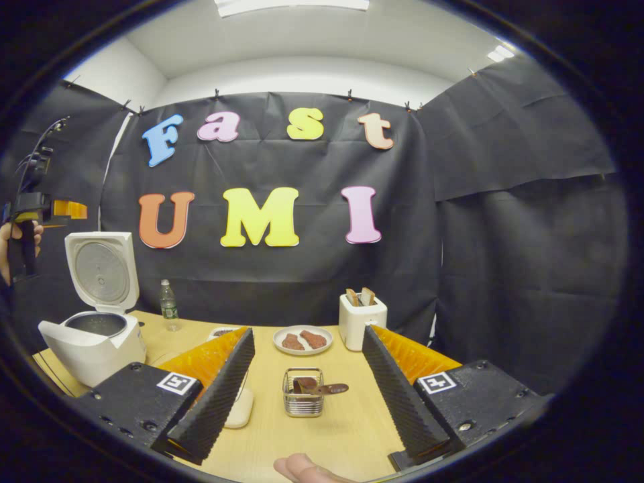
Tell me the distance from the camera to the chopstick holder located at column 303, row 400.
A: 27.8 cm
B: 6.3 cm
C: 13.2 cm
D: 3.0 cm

A

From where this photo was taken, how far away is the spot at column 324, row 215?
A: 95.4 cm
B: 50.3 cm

A

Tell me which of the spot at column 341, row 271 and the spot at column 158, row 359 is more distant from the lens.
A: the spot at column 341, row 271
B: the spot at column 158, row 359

A

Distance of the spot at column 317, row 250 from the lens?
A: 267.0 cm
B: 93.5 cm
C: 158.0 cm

B

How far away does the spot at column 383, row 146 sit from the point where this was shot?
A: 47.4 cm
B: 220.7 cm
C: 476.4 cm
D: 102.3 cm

D

